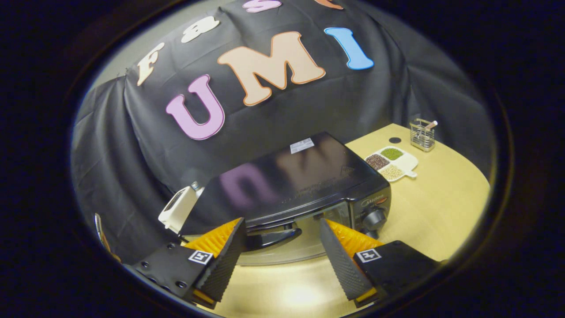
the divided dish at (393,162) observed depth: 36.4 cm
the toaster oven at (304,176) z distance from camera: 18.9 cm
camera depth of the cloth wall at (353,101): 52.9 cm
